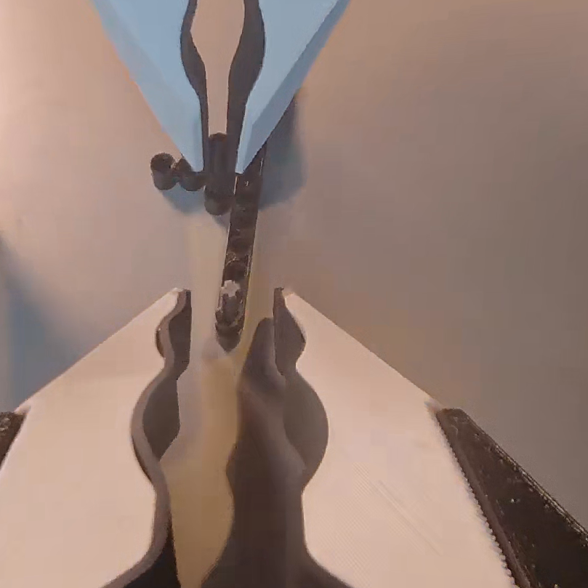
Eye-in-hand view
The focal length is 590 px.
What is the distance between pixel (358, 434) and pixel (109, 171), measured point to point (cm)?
12.6cm
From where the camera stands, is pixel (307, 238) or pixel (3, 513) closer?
Pixel (3, 513)
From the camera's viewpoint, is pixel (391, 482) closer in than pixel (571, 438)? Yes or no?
Yes
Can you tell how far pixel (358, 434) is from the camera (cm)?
9.0cm
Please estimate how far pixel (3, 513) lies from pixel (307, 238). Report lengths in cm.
12.3cm
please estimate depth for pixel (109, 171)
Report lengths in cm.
18.0cm
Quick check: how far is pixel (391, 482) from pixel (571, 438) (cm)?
10.3cm
